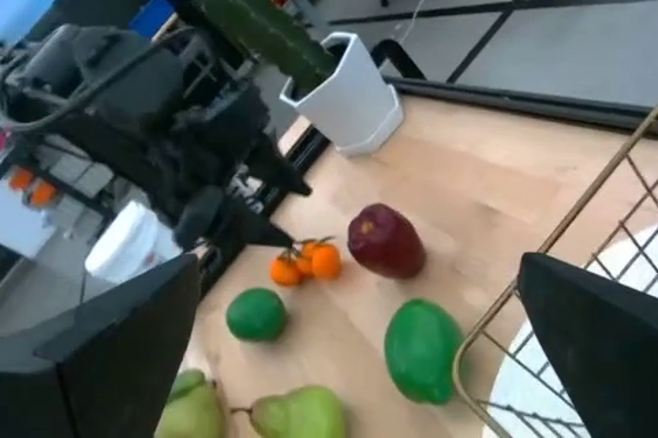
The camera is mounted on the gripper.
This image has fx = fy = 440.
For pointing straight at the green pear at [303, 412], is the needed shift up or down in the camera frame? Down
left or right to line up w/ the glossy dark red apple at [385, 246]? Right
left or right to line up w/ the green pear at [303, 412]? Left
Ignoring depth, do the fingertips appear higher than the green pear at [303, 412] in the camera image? Yes
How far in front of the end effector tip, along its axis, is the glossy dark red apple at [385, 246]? 28.9 cm
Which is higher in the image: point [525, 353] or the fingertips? The fingertips
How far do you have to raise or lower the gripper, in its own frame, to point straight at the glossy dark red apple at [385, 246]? Down: 14.2 cm
